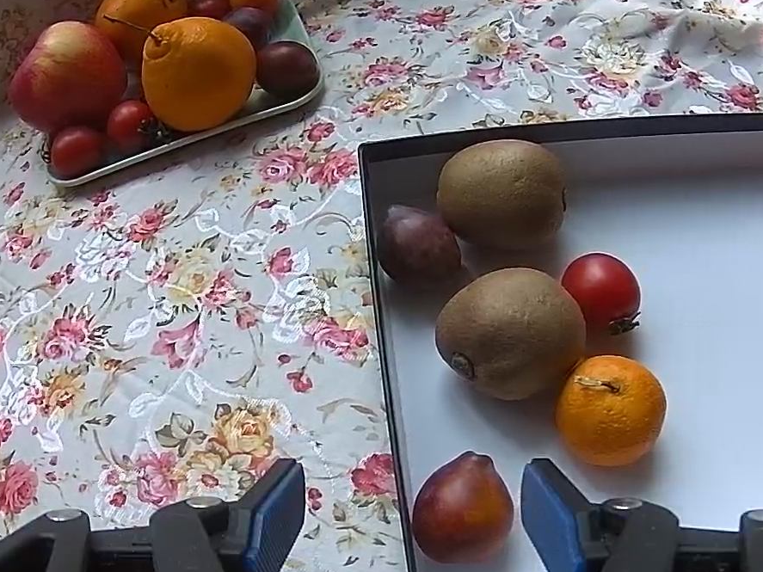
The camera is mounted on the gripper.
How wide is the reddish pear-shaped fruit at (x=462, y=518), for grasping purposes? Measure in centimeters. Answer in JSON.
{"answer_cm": 3.7}
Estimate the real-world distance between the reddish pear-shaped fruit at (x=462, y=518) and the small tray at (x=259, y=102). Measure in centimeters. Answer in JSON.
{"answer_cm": 28.2}
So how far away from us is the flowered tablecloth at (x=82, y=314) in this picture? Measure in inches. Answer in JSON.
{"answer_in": 11.8}
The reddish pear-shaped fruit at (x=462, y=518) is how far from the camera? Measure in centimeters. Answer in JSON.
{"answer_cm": 21.3}
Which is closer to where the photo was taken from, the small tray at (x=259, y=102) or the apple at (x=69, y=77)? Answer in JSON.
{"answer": "apple"}
